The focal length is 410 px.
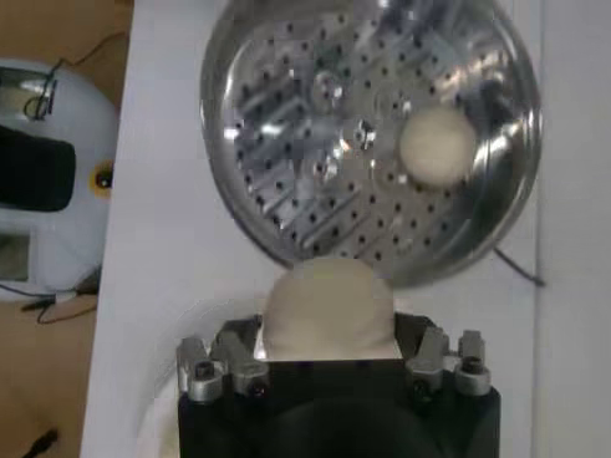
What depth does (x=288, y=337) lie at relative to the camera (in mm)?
228

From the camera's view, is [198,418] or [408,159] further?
[408,159]

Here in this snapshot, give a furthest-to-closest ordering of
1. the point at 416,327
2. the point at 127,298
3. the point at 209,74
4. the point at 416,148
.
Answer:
1. the point at 127,298
2. the point at 416,148
3. the point at 209,74
4. the point at 416,327

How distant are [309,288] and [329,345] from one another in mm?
34

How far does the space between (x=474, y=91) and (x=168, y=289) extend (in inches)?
16.38

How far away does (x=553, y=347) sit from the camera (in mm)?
570

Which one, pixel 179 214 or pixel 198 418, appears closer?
pixel 198 418

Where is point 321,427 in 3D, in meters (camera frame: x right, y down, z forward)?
(0.005, 0.063, 0.129)

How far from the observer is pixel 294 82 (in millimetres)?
407

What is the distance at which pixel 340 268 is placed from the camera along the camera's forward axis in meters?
0.240

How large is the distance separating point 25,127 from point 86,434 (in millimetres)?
851

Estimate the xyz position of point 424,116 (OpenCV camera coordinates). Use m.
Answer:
(0.113, -0.106, 0.386)

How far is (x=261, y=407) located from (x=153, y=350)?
0.409 meters

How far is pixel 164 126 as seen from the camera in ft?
1.756

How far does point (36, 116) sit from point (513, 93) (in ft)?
3.658

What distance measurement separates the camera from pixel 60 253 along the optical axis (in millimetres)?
978

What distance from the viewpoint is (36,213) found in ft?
3.178

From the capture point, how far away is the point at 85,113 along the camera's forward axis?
1021 mm

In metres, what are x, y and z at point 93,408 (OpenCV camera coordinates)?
(-0.251, 0.213, 0.486)

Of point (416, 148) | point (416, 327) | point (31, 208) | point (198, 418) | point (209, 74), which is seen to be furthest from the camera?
point (31, 208)

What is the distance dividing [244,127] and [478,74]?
237 millimetres

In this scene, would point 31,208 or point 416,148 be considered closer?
point 416,148

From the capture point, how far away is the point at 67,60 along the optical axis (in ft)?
4.114
